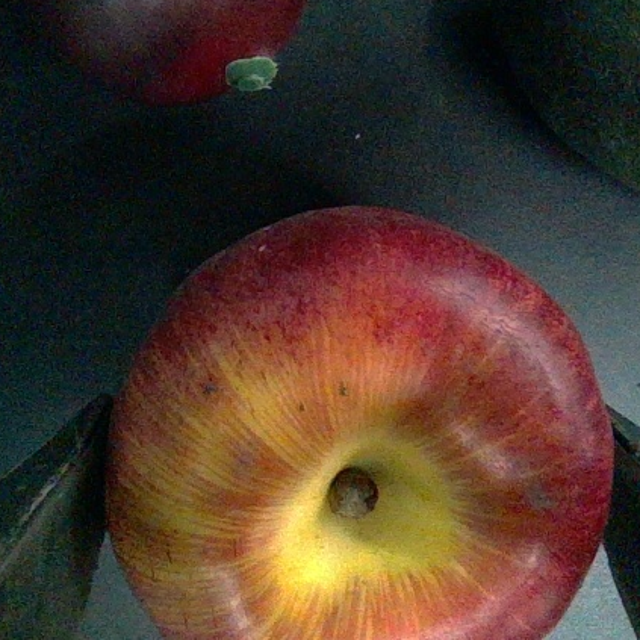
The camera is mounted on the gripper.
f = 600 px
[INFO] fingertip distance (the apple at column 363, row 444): 1.0 inches
